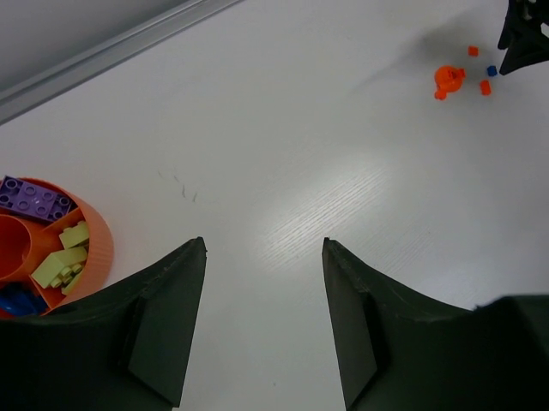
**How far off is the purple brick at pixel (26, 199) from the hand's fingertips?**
approx. 31.2 centimeters

